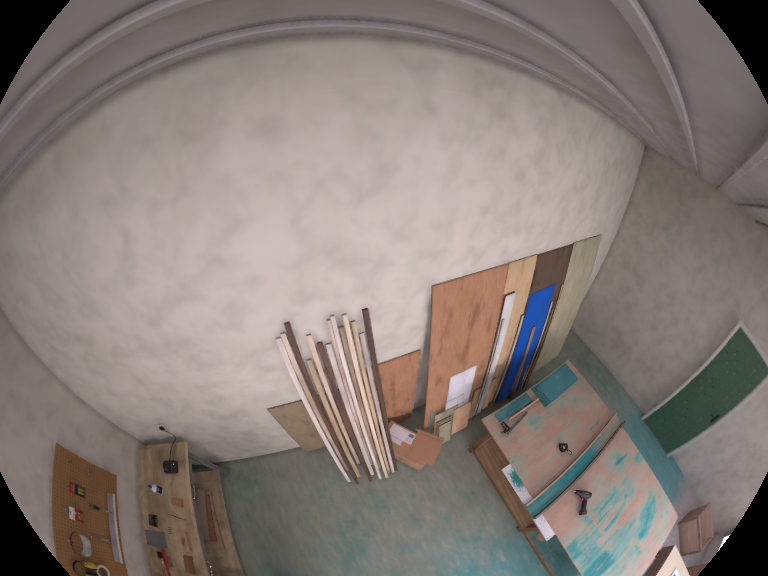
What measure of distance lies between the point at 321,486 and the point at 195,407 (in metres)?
1.462

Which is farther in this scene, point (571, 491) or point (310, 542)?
point (310, 542)

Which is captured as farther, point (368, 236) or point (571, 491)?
point (571, 491)

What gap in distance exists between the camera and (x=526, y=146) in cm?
105.5

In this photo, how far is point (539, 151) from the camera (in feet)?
3.620

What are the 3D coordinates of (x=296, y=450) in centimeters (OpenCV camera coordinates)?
(-91.7, 170.3, 220.8)

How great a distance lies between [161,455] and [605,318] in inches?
211.77

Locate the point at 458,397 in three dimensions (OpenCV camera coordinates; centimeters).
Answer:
(68.1, 100.1, 213.4)

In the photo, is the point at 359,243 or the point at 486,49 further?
the point at 359,243

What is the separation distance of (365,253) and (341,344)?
1.677 ft

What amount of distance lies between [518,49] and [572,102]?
34.68 inches

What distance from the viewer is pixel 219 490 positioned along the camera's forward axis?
1551 millimetres

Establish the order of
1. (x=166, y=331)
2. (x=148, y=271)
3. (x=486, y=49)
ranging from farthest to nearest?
(x=166, y=331)
(x=148, y=271)
(x=486, y=49)

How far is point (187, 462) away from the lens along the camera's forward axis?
126.6 centimetres

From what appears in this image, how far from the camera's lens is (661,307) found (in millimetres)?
1831

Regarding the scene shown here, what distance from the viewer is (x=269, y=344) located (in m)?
1.216

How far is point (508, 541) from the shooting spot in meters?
1.373

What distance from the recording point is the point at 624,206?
79.85 inches

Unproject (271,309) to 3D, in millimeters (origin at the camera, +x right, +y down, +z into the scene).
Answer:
(-513, 98, 1091)

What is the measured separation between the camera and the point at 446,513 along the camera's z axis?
1712 mm

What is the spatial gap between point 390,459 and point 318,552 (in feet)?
4.027

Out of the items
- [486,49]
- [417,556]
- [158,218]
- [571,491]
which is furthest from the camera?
[417,556]

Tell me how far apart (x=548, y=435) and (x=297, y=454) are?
2389 millimetres
